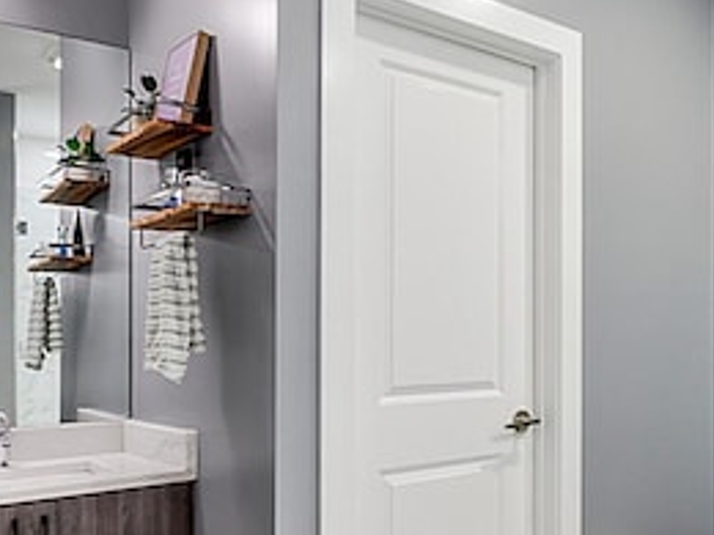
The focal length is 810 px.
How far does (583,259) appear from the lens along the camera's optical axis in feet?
8.54

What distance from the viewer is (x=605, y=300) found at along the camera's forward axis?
266cm

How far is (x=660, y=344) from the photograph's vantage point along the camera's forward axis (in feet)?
9.14

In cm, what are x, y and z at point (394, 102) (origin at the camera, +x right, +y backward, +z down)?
(12, -236, -46)

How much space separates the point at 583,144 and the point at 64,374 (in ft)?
6.18

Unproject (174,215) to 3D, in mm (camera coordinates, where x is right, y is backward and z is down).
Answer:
(-453, -2256, -125)

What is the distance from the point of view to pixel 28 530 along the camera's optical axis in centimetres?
215

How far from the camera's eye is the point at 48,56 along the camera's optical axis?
2.91m

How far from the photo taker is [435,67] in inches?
96.6

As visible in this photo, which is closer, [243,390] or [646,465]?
[243,390]

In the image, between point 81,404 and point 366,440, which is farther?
point 81,404

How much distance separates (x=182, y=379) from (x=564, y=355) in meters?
1.17

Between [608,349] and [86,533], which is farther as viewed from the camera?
[608,349]

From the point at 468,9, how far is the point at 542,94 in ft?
1.34

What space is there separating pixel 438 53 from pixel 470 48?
13cm

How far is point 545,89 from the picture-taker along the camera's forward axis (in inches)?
103

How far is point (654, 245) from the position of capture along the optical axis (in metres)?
2.81

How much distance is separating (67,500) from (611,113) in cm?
203

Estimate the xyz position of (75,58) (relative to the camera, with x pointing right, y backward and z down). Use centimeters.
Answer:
(-89, -294, -67)

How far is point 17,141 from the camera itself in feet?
9.56

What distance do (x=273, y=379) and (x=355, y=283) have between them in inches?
13.1
